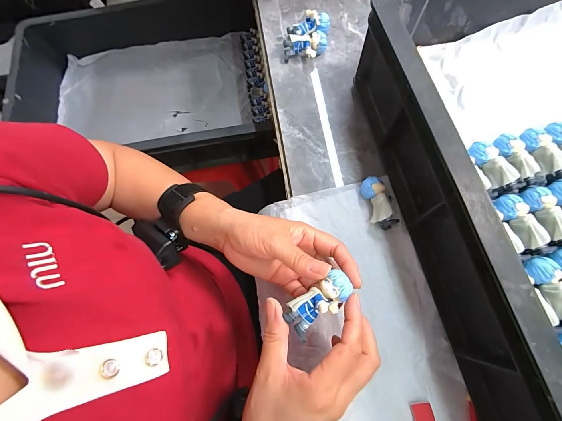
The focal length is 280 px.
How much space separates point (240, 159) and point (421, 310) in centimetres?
44.7

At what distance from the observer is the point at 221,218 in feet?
0.863

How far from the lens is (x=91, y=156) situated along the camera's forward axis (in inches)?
10.94

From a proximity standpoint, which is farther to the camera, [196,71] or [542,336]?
[196,71]

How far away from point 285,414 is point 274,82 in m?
0.375

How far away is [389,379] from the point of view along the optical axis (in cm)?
26.3

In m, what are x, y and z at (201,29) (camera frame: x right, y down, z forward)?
(-0.197, -0.450, 0.694)

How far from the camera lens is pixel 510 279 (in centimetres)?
18.5

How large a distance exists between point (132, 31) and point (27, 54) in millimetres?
257

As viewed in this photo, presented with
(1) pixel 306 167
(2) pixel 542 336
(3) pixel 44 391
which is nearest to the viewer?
(3) pixel 44 391

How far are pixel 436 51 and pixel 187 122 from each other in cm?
50.7

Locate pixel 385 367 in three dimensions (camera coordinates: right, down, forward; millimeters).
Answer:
(102, 153, 266)

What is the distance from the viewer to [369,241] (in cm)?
31.1

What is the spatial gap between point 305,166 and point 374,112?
0.110 meters

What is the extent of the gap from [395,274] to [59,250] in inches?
11.69

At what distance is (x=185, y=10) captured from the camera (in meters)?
0.649

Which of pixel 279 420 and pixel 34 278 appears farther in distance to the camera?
pixel 279 420

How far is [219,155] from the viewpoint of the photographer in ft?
1.959

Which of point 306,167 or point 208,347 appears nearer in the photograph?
point 208,347

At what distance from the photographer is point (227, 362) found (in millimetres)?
291

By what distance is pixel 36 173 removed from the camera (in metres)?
0.207

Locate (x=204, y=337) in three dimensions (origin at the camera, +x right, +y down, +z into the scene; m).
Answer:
(-0.078, 0.129, 0.278)

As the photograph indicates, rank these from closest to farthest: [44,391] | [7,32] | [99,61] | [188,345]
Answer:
[44,391], [188,345], [99,61], [7,32]
